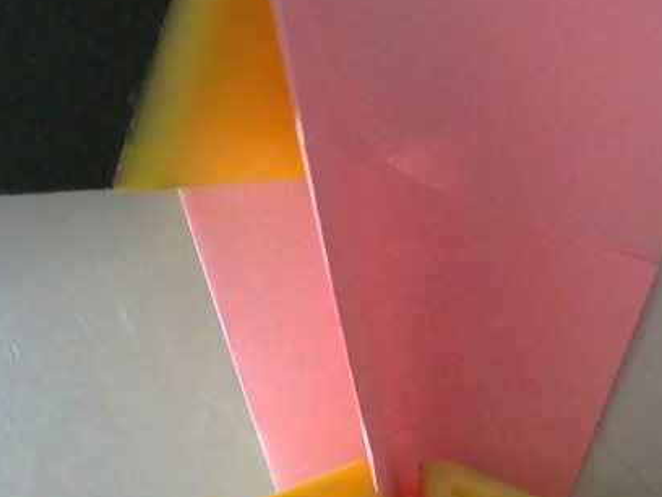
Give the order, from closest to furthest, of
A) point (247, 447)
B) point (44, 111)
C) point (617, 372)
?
point (44, 111)
point (617, 372)
point (247, 447)

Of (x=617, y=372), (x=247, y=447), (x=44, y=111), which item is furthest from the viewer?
(x=247, y=447)

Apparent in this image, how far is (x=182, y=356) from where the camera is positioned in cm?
12.0

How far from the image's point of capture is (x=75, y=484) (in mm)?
129

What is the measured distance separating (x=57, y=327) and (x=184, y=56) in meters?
0.084

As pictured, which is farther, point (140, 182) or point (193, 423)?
point (193, 423)

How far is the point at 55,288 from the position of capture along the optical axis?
0.135m

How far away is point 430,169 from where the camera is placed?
96mm

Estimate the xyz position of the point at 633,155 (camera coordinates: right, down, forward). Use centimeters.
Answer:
(4.2, -1.3, 8.5)

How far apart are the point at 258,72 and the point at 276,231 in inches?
1.55

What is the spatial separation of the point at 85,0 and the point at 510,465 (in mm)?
78

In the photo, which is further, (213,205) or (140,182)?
(213,205)

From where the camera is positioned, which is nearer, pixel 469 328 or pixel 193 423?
pixel 469 328

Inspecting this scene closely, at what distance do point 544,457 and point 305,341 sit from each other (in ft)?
0.138

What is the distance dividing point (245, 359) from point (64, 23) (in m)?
0.065

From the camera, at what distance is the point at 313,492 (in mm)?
79

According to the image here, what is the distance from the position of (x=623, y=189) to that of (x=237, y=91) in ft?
0.175

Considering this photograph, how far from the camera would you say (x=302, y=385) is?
107 mm

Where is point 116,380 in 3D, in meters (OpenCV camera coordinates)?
(-0.041, 0.026, 0.127)

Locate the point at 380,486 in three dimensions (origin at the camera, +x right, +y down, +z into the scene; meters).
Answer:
(0.007, 0.031, 0.083)

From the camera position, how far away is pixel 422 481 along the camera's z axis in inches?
3.22

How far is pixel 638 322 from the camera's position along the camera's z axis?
8.5cm

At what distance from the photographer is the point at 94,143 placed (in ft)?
0.224
